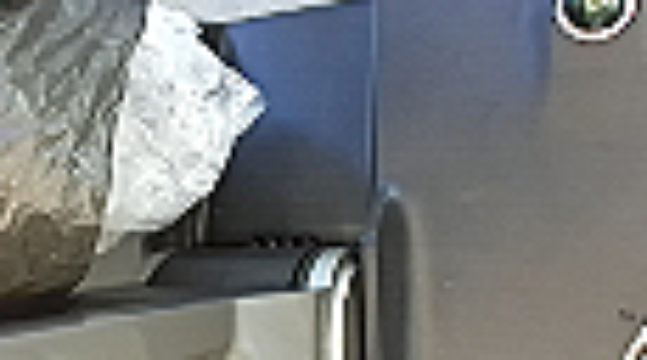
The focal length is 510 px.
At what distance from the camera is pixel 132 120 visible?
0.33 m

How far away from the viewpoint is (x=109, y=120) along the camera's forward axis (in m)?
0.31

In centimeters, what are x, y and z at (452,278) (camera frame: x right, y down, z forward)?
(10.1, 7.7, 38.9)

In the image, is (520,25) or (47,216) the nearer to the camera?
(47,216)

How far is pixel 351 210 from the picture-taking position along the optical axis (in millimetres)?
447

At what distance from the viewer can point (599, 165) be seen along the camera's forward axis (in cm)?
37.0

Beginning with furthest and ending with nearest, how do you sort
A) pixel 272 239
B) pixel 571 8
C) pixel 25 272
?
pixel 272 239
pixel 571 8
pixel 25 272

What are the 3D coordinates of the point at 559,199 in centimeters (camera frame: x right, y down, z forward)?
(17.9, 1.5, 37.6)

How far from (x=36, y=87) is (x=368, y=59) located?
0.28 m

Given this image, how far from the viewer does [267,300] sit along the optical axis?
297mm

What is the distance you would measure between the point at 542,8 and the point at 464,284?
0.23 m

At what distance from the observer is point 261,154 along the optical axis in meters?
0.50

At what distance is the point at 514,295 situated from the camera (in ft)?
1.23

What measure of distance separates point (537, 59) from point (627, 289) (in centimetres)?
18.6

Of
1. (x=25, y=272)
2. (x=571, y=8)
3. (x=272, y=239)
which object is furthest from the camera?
(x=272, y=239)

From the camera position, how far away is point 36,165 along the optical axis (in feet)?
0.93

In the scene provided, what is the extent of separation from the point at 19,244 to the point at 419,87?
306 mm

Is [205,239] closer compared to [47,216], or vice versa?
[47,216]

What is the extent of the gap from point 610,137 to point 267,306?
10.96 inches

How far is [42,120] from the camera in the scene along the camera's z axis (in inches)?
11.28

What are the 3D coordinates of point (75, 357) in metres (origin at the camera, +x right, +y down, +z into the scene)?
(-0.099, 0.071, 0.206)

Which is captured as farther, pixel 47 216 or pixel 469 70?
pixel 469 70

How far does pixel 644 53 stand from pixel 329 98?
0.849 feet
